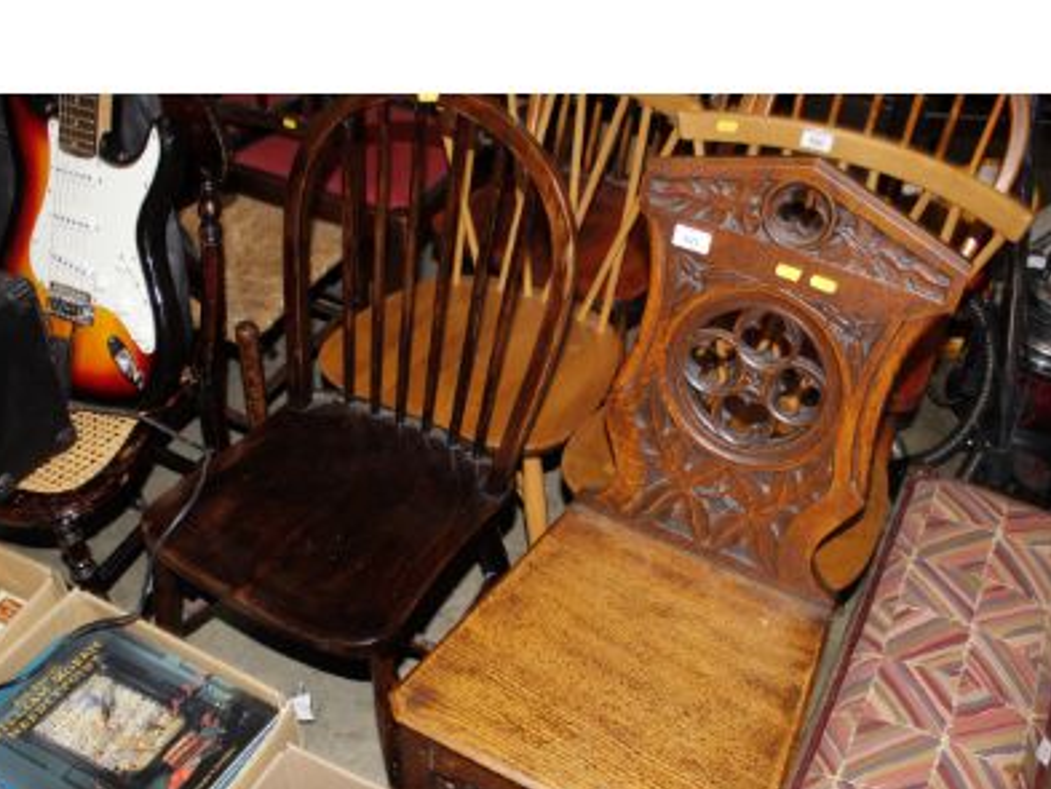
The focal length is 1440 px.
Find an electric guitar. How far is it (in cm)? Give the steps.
Pixel: (100, 247)
Endpoints: (62, 97), (135, 402)
Size in the image = sqrt((135 - 62)^2 + (402 - 97)^2) = 314 px
Physical size ≈ 40.9 cm
Depth = focal length * physical size / size in the image = 1440 * 40.9 / 314 = 187.6 cm
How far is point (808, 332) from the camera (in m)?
1.540
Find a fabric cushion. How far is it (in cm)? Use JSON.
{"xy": [931, 726], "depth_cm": 163.7}
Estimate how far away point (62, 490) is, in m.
1.832
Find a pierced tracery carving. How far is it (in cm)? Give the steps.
Pixel: (763, 359)
Endpoints: (720, 557), (806, 161)
Size in the image = sqrt((806 - 720)^2 + (557 - 161)^2) = 405 px
Physical size ≈ 44.8 cm
Depth = focal length * physical size / size in the image = 1440 * 44.8 / 405 = 159.3 cm
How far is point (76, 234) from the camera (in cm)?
188.5
